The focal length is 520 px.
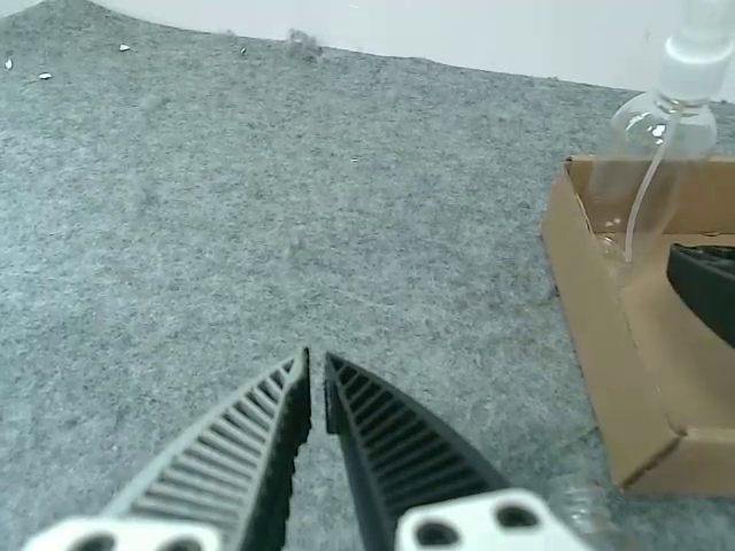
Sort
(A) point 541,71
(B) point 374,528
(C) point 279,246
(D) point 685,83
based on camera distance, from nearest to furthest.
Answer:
(B) point 374,528, (D) point 685,83, (C) point 279,246, (A) point 541,71

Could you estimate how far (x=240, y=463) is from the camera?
9.2 cm

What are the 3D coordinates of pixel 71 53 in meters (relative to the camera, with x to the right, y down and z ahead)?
(-0.215, -0.165, 0.380)

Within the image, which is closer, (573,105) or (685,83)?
(685,83)

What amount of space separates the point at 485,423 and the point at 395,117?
0.212 m

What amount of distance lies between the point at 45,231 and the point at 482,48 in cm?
32.2

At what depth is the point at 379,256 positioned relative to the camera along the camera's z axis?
27.4 cm

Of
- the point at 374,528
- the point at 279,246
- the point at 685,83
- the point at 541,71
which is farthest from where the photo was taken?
the point at 541,71

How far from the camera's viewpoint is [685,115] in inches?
8.23

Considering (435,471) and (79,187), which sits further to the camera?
(79,187)

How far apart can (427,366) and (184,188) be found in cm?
17.2

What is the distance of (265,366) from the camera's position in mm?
231

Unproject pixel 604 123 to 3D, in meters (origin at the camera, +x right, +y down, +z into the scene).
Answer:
(0.160, -0.104, 0.349)

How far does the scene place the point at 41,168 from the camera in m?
0.301

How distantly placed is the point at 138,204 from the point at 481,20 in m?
0.275

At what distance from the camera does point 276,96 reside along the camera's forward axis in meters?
0.358

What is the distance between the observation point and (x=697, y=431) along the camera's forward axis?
17.0cm

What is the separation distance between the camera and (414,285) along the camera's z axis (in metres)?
0.263

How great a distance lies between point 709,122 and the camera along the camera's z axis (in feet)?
0.704

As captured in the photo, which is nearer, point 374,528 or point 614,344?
point 374,528

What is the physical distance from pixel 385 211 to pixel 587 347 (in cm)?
12.8

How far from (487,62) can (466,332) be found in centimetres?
25.1

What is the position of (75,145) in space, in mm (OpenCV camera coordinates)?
(-177, -81, 316)
